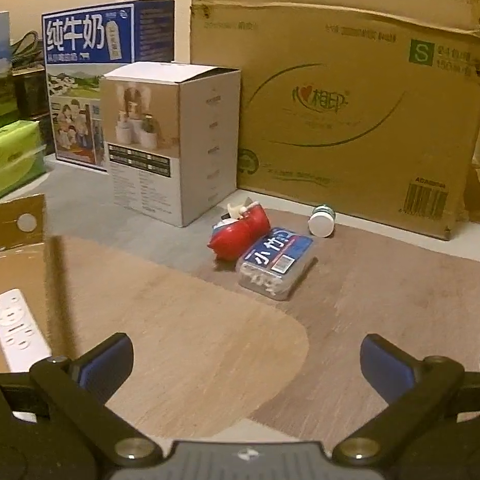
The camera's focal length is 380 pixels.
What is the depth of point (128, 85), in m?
0.398
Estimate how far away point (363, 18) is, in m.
0.374
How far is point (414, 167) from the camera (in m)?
0.442
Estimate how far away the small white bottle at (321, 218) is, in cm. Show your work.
Physical span ≈ 4.1 cm
Endpoints: (321, 205), (321, 237)
Apparent span = 237 − 205 = 32 px
Depth = focal length × physical span ÷ apparent span = 380 × 4.1 ÷ 32 = 48.7 cm
